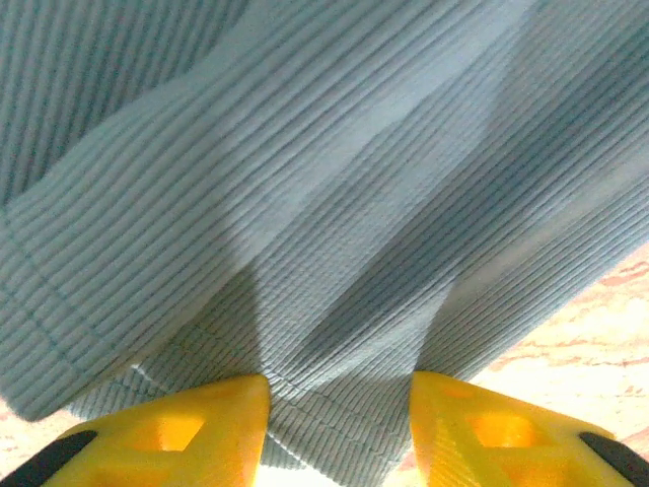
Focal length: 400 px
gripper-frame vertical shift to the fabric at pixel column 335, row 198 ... 50 millimeters up.
